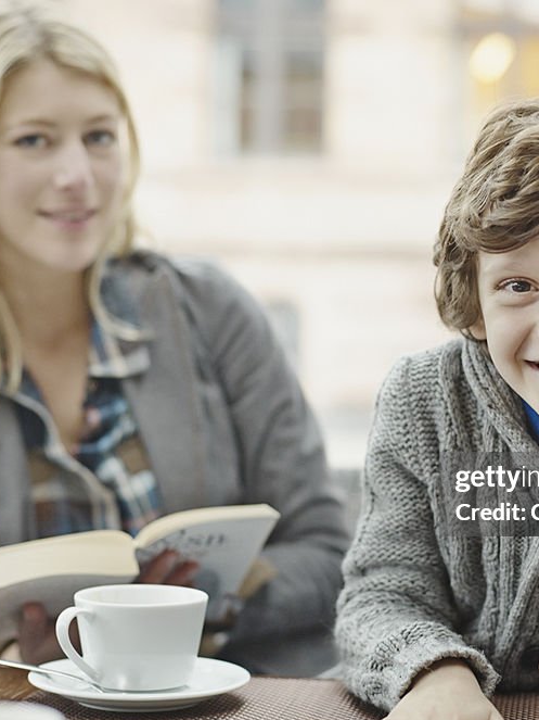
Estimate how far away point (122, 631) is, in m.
1.850
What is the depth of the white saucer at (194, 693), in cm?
185.7
